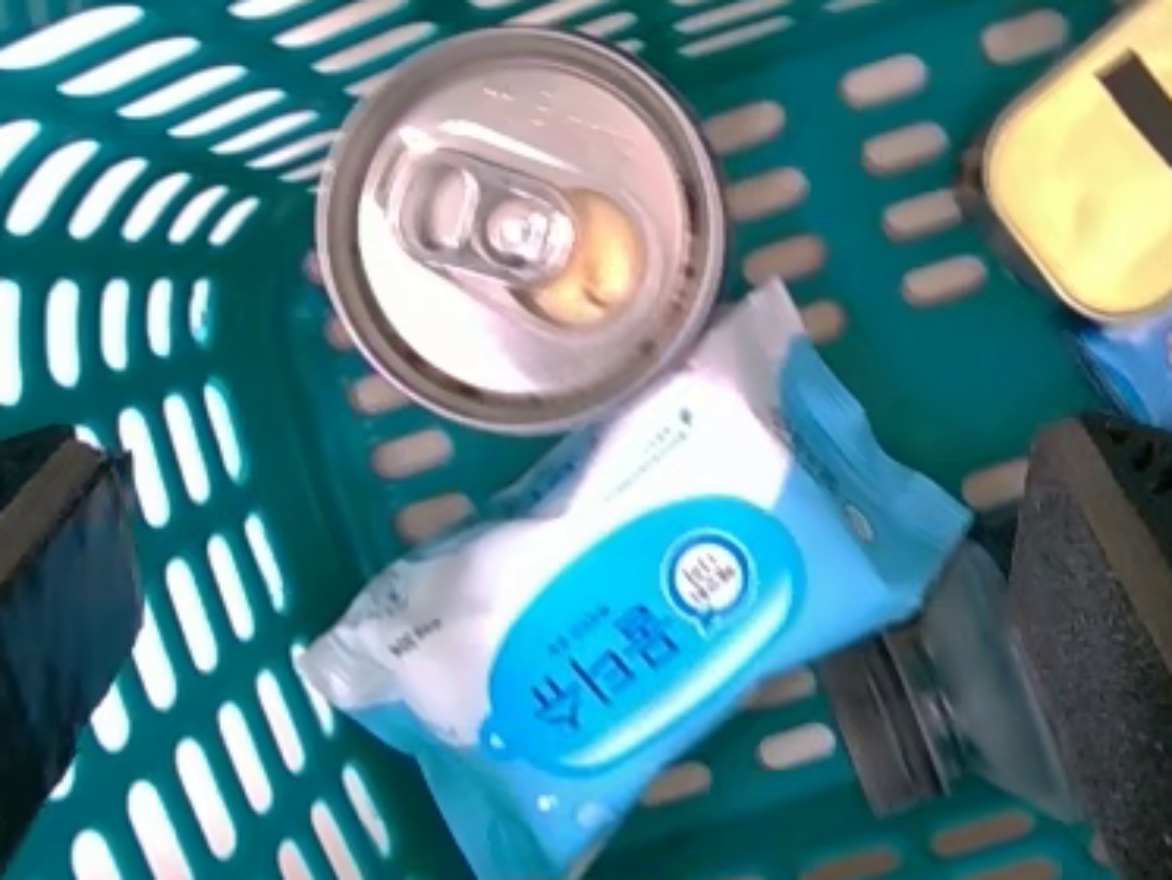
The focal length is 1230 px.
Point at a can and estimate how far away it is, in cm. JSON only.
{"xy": [516, 193], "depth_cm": 16.4}
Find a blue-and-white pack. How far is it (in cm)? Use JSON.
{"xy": [727, 532], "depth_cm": 26.9}
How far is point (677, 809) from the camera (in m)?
0.333
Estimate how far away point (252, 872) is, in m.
0.252
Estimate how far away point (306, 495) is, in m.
0.317
